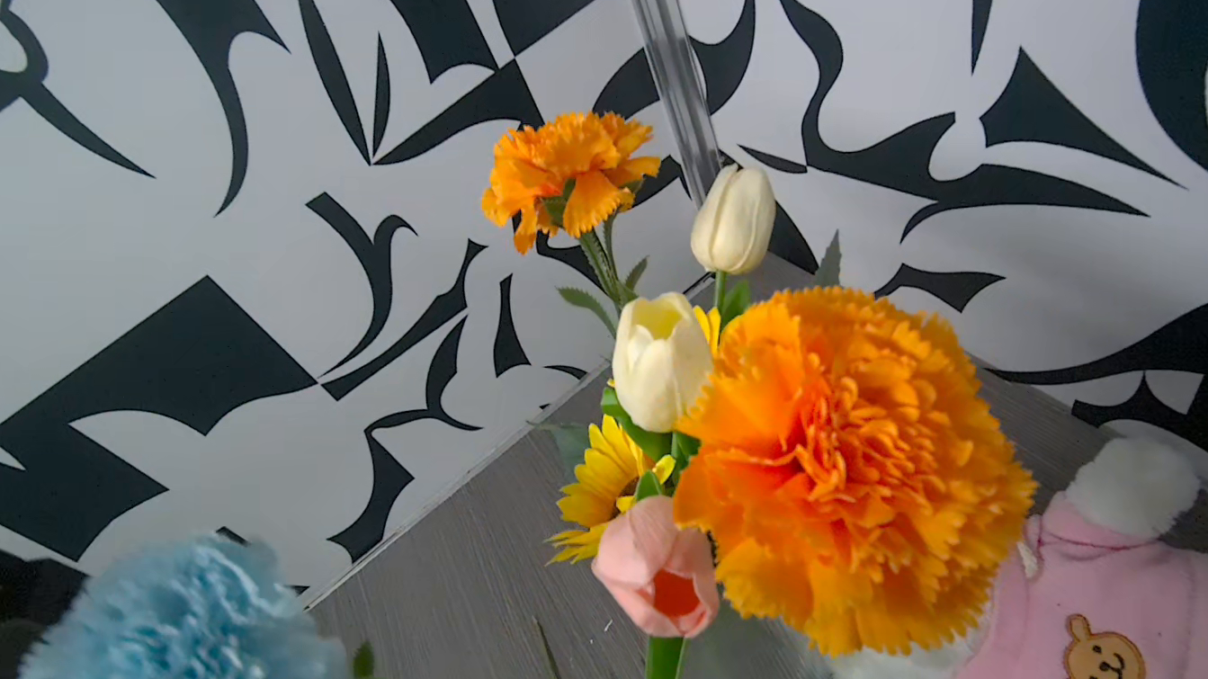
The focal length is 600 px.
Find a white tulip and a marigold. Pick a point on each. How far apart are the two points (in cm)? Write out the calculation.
White tulip: at (737, 218), depth ≈ 25.6 cm
Marigold: at (856, 488), depth ≈ 11.7 cm
Difference in the image plane ≈ 8.6 cm
Depth difference = 25.6 − 11.7 = 13.9 cm
Straight-line distance = √(difference in the image plane² + depth difference²) = √(8.6² + 13.9²) = 16.3 cm
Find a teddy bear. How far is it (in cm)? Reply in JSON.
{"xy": [1144, 661], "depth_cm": 27.9}
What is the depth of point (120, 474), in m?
0.551
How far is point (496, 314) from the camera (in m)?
0.665
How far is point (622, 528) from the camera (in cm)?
16.4
